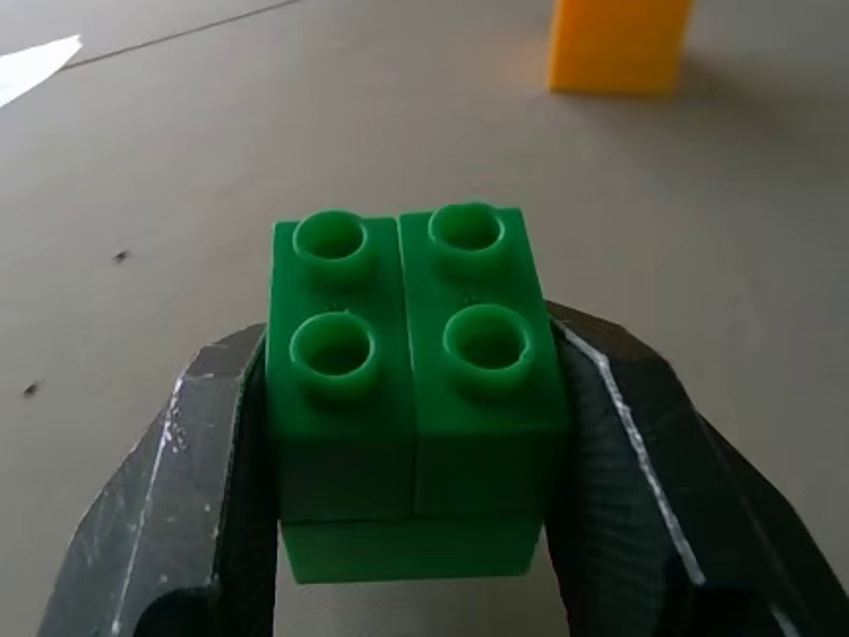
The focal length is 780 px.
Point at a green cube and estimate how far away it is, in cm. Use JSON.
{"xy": [337, 352], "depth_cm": 8.4}
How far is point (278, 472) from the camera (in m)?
0.082
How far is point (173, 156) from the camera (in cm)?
19.7
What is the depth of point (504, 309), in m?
0.083
